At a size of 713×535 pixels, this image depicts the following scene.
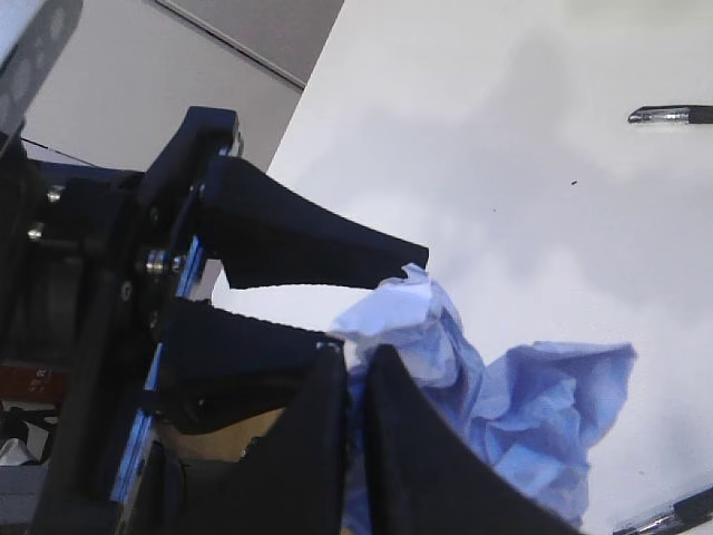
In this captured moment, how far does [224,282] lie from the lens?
77.4 centimetres

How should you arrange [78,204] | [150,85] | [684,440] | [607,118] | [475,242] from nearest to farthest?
[78,204] → [684,440] → [607,118] → [475,242] → [150,85]

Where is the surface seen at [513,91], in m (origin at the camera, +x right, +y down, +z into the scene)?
(0.135, -0.135, 0.481)

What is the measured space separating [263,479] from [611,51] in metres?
0.443

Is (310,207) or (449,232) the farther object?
(449,232)

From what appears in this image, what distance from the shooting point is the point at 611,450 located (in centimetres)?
33.4

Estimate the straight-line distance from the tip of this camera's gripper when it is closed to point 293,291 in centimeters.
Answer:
52.4

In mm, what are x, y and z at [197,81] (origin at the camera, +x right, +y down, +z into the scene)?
(-361, -367, 1230)

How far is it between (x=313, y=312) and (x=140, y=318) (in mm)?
427

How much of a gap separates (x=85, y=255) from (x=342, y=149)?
0.511 m

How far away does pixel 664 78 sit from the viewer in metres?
0.382

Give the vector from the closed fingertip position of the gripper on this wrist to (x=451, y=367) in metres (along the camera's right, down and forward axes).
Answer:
(0.023, 0.003, 0.009)

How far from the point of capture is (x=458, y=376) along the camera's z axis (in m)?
0.132

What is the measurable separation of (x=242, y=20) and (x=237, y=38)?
0.130ft

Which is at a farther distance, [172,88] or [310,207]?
[172,88]

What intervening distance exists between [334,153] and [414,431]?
0.598 metres

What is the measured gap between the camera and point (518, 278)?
16.47 inches

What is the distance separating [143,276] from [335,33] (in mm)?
654

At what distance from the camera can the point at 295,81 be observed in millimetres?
1347

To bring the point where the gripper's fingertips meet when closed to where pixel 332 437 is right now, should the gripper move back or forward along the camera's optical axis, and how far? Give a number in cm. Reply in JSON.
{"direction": "back", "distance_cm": 4.0}

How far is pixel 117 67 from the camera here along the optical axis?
115.4 cm

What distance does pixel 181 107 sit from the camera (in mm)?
1258

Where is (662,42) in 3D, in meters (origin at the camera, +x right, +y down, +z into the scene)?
(0.216, -0.144, 0.391)

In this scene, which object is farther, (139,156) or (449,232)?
(139,156)

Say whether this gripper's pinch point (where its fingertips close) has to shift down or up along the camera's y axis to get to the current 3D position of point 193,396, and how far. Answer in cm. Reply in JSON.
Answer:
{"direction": "down", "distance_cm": 2.1}

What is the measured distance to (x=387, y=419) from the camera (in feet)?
0.283

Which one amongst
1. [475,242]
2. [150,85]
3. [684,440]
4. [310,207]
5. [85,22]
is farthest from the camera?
[150,85]
